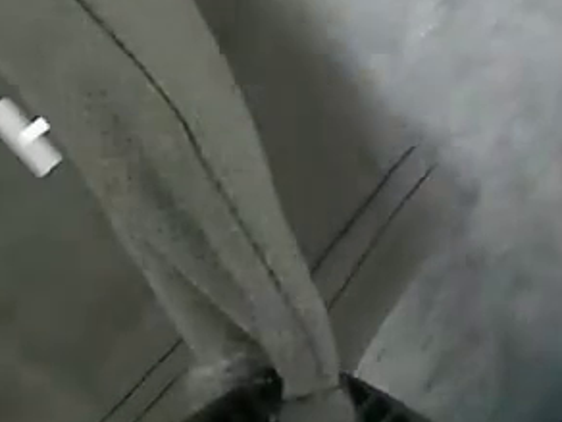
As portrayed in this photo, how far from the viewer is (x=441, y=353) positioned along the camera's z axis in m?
0.251

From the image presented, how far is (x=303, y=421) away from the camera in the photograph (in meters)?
0.121

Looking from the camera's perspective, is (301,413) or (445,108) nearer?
(301,413)

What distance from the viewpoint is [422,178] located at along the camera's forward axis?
0.244m

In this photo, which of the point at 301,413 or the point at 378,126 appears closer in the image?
the point at 301,413

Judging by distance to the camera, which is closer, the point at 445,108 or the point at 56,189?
the point at 56,189

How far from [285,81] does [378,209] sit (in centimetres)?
4.3

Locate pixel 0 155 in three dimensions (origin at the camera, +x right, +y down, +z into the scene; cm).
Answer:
(-6.5, -1.3, 21.3)

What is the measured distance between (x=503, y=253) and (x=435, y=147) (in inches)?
1.53

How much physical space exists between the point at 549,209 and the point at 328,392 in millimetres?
154

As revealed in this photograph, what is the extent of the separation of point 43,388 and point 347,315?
8.0 cm

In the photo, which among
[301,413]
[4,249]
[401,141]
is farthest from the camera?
[401,141]

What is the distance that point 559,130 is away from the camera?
0.837 ft

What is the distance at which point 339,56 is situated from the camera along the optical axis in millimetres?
234

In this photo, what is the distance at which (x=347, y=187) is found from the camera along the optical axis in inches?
9.26

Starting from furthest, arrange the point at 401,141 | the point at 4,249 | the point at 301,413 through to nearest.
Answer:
the point at 401,141 → the point at 4,249 → the point at 301,413

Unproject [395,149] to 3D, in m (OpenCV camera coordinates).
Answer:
(0.032, -0.017, 0.240)

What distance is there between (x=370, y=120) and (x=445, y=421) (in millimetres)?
92

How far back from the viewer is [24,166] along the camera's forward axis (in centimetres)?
21.5

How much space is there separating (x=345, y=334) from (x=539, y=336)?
0.065m

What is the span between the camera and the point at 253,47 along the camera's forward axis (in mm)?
227

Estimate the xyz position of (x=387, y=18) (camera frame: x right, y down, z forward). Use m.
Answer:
(0.029, -0.052, 0.236)

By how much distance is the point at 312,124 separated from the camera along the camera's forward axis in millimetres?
232
